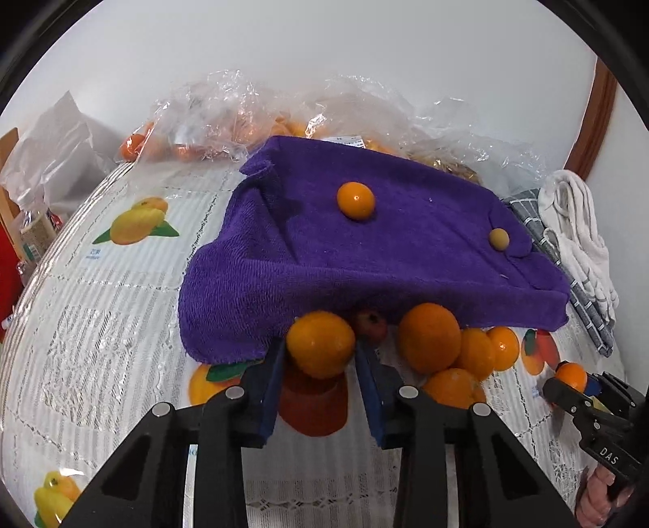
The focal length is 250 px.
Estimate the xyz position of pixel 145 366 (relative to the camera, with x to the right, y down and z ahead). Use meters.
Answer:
(-0.095, 0.046, 0.105)

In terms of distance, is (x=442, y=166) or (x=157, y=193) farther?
(x=442, y=166)

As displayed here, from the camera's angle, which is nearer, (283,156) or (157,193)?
(157,193)

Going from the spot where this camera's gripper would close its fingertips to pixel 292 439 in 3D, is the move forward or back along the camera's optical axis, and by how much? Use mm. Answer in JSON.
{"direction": "back", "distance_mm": 29}

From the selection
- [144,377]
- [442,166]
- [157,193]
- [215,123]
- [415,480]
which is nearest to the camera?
[415,480]

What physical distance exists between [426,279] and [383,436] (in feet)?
0.31

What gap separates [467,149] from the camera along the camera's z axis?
0.964ft

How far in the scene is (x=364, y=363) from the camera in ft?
0.32

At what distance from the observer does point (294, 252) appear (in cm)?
17.3

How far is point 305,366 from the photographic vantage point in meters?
0.11

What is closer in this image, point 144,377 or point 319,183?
point 144,377

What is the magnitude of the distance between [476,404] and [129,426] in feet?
0.50

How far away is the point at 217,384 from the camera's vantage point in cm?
11.1

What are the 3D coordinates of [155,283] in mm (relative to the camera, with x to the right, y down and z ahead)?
(-110, 1, 140)

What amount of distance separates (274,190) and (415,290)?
119mm

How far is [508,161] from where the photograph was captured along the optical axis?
0.912ft

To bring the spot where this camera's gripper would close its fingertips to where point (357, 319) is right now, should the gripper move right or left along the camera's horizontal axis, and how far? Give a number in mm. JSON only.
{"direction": "right", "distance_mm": 20}

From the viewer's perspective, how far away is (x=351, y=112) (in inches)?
11.22

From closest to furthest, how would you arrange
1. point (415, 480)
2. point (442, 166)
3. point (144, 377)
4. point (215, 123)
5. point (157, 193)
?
point (415, 480)
point (144, 377)
point (157, 193)
point (215, 123)
point (442, 166)

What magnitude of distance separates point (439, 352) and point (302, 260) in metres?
0.10

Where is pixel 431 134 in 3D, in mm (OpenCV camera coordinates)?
(171, -227, 307)

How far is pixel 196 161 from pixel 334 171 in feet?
0.54

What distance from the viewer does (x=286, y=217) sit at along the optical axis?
0.20 meters

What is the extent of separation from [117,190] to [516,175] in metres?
0.59

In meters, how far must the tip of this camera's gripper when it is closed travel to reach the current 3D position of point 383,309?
0.04

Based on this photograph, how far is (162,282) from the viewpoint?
5.57 inches

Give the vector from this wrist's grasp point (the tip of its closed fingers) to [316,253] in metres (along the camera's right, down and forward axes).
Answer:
(-0.002, -0.055, 0.047)
